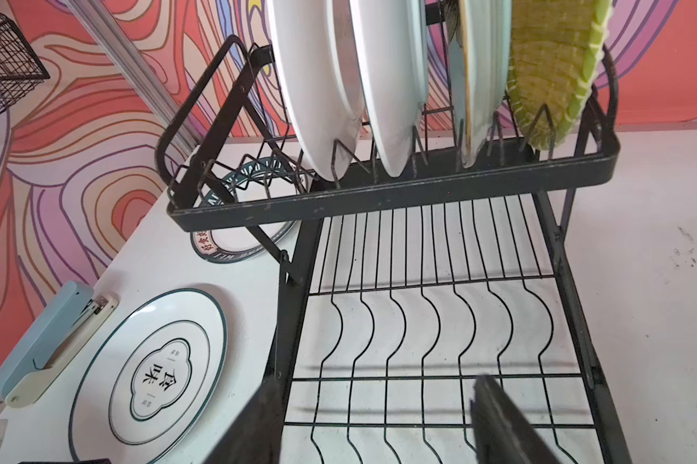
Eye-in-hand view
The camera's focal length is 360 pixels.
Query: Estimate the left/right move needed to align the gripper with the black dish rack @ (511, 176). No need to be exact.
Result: Around 3 in right.
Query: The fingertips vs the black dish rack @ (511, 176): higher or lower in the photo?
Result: In the photo, the fingertips appear lower than the black dish rack @ (511, 176).
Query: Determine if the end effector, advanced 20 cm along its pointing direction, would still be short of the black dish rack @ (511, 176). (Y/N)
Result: N.
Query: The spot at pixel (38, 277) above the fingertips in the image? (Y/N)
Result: Y.
